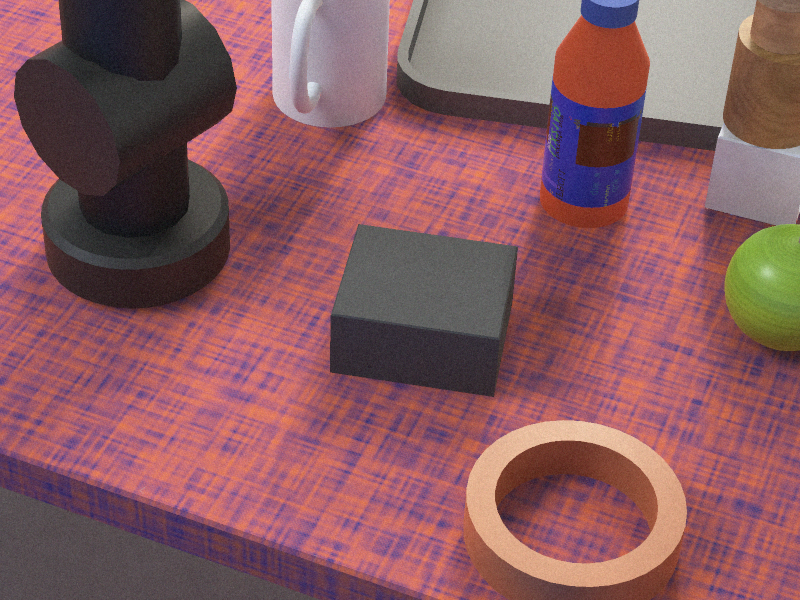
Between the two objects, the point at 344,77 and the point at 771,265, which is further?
the point at 344,77

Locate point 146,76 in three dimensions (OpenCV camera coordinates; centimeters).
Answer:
(-12.4, -11.0, 90.1)

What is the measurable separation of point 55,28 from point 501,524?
1.645 feet

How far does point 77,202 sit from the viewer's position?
0.985 meters

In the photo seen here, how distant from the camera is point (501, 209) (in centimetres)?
104.9

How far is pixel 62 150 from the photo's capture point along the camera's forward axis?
36.50 inches

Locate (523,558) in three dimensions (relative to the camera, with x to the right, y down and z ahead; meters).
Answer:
(0.056, 0.117, 0.828)

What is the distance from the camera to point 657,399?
94.0 cm

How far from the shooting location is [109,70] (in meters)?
0.893

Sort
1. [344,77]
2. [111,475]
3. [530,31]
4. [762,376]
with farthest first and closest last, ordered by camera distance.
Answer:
[530,31] > [344,77] > [762,376] > [111,475]

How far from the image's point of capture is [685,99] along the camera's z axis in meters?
1.129

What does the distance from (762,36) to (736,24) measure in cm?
21.6

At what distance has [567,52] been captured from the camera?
3.217ft

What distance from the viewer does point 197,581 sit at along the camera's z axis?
1.698m

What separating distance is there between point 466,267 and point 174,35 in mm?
189

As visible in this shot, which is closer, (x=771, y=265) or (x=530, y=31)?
(x=771, y=265)

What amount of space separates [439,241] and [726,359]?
16.3 cm
